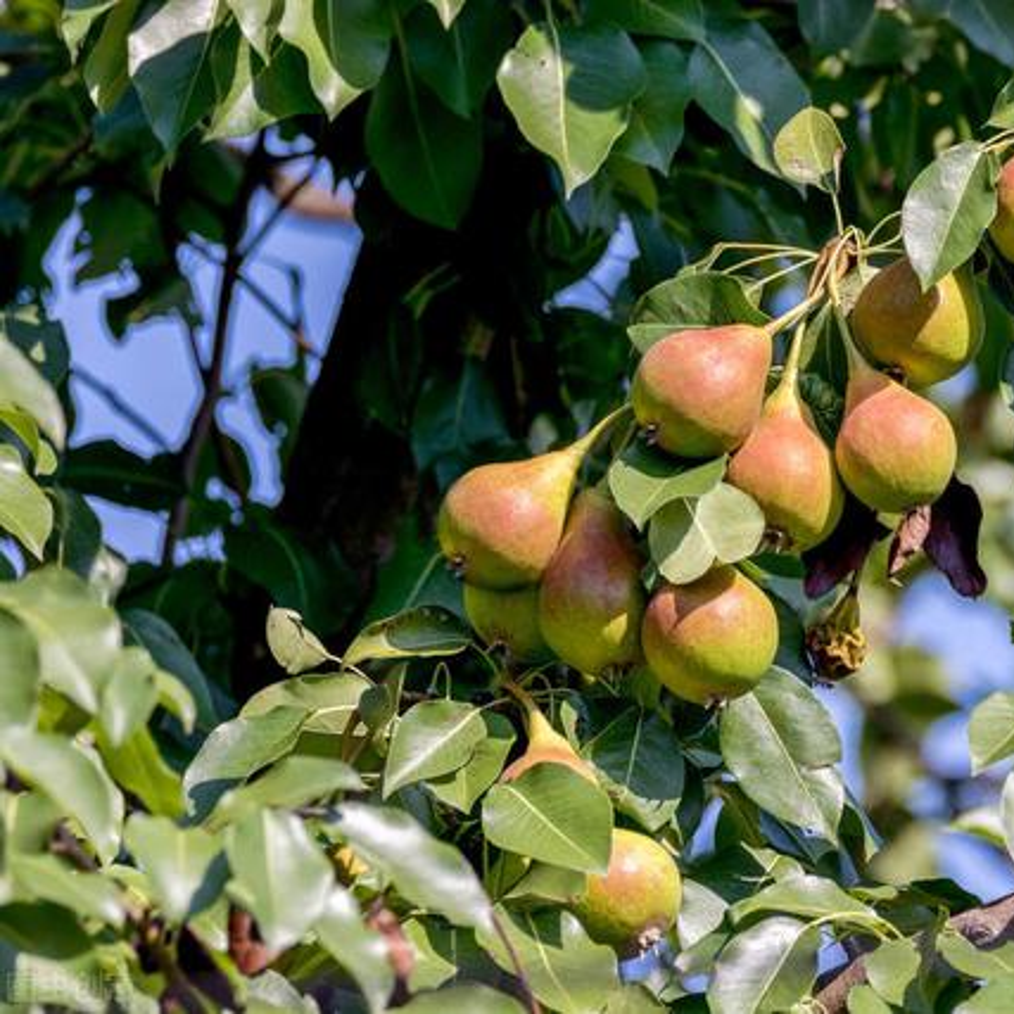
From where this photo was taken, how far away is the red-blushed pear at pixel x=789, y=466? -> 117 cm
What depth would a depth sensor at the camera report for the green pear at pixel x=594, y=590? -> 117 cm
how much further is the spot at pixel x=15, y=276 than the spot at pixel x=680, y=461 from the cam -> 58 cm
